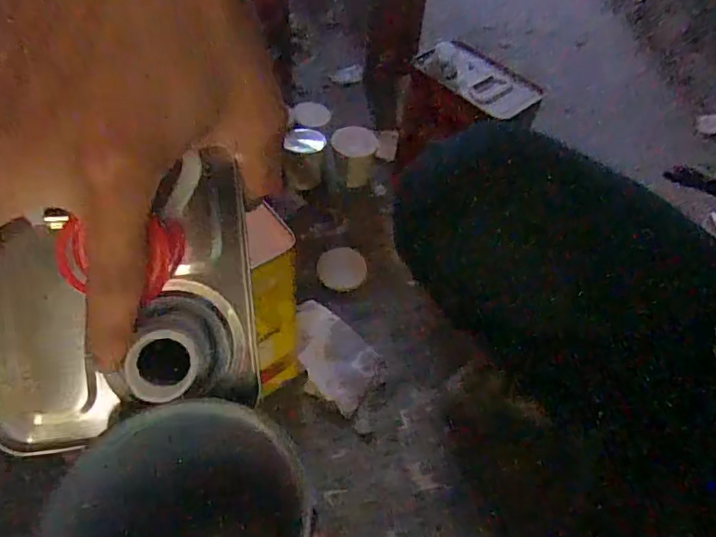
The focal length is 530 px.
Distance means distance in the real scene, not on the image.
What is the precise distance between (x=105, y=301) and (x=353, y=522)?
1.649 feet

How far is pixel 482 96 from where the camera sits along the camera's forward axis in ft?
2.352

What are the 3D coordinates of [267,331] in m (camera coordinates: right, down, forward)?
(-0.097, 0.067, 0.561)

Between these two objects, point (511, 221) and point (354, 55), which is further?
point (354, 55)

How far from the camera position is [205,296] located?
8.95 inches

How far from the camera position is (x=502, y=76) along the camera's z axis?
73.5cm

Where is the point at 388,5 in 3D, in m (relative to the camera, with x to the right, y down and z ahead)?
(0.057, -0.491, 0.989)

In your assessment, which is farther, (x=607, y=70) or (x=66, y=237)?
(x=607, y=70)

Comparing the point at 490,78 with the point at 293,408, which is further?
the point at 490,78

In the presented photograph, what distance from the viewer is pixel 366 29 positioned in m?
1.068

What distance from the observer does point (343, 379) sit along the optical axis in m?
0.700

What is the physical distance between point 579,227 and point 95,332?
0.676 meters

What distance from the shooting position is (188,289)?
226 mm

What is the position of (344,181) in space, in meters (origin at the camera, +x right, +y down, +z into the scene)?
(-0.022, -0.146, 0.884)

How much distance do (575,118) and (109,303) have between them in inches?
26.32

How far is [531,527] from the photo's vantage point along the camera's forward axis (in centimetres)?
60.6

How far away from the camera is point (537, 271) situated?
751 mm

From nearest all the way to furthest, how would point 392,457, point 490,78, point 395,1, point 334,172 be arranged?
point 392,457
point 490,78
point 334,172
point 395,1

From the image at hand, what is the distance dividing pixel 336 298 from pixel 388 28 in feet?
1.906

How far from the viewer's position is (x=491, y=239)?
76.9 cm

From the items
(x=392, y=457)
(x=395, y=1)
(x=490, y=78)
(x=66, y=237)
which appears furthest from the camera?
(x=395, y=1)

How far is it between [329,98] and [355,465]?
69.8 cm

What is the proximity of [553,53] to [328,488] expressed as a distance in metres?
0.677
